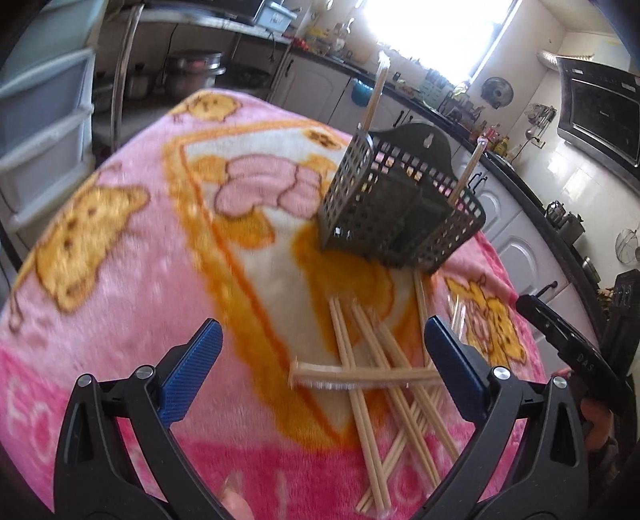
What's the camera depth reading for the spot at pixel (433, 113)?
51.1 inches
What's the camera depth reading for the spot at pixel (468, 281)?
14.3 inches
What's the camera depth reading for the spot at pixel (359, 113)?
52.7 inches
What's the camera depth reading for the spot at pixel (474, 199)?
10.5 inches
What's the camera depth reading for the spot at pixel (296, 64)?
46.5 inches
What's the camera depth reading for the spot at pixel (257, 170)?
12.5 inches
